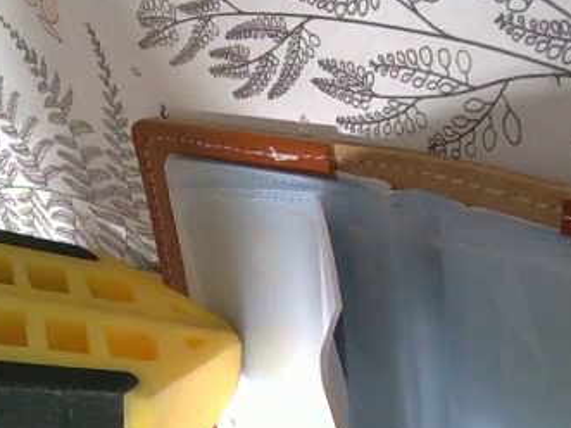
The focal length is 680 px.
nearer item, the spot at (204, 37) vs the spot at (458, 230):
The spot at (458, 230).
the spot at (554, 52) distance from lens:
3 inches.
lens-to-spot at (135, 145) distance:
6 inches.
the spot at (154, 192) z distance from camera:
6 inches.
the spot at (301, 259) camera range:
5 inches.
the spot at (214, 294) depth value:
6 inches.
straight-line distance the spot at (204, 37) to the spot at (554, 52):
3 inches.
